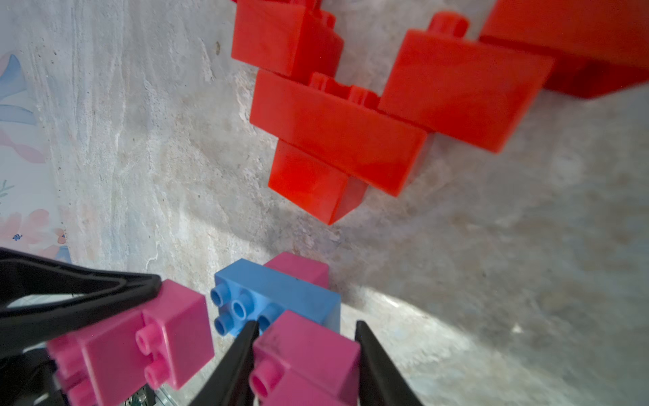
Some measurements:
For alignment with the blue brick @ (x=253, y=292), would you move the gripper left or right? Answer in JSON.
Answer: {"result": "left"}
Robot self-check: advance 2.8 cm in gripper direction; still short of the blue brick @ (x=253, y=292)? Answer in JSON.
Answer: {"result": false}
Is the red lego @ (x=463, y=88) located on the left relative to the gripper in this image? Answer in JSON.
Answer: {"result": false}
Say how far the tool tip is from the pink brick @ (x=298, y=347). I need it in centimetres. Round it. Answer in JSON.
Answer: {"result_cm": 2}
